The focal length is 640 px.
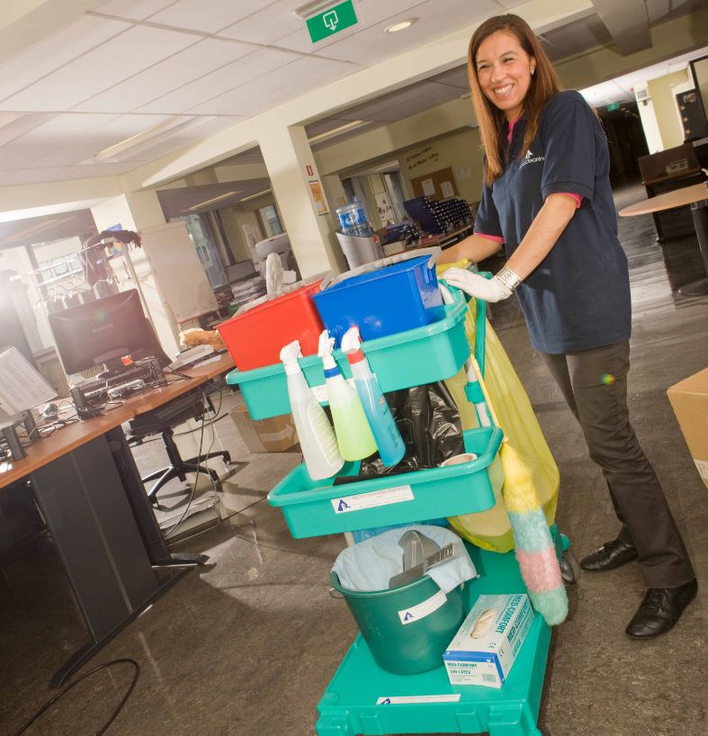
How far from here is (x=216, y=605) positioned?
2.63 meters

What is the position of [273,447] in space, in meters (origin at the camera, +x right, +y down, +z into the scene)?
(-0.57, 0.56, 4.52)

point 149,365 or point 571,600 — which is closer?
point 571,600

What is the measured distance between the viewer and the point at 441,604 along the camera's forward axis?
5.04 feet

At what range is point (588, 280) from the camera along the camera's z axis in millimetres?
1575

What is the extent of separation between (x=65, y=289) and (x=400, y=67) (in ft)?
14.1

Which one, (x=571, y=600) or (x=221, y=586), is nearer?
(x=571, y=600)

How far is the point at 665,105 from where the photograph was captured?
16.1 meters

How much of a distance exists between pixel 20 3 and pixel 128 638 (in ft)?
8.57

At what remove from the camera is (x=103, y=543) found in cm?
264

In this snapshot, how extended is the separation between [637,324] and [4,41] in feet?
13.6

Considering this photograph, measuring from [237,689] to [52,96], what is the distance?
3.47 m

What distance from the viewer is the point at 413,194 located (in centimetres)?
1254

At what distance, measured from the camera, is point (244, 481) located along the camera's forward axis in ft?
13.4

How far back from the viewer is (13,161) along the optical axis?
193 inches

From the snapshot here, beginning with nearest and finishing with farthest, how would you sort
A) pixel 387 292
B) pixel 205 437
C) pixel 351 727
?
pixel 387 292
pixel 351 727
pixel 205 437

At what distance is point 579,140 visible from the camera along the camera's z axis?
1.47 metres

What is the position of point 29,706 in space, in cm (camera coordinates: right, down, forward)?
(-117, 122, 232)

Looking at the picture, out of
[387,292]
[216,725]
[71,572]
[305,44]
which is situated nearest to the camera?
[387,292]

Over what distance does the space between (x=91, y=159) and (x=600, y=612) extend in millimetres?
5507

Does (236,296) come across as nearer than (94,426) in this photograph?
No

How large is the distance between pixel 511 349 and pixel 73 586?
3709mm

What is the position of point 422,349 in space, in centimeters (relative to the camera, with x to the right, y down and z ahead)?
(14, -4, 130)
